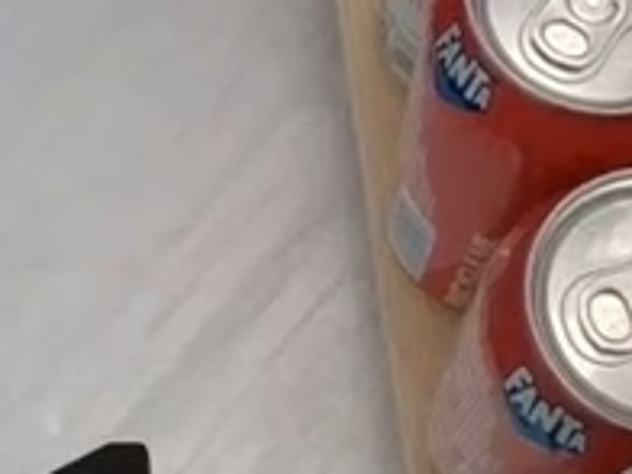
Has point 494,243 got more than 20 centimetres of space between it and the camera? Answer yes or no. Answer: Yes.
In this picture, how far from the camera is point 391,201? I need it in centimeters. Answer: About 32 centimetres.
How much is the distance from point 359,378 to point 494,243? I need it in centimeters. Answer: About 11 centimetres.
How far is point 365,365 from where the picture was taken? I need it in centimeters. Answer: About 35 centimetres.
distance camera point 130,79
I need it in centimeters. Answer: About 39 centimetres.
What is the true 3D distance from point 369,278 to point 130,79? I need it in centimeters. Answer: About 12 centimetres.
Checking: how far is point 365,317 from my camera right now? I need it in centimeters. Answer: About 36 centimetres.
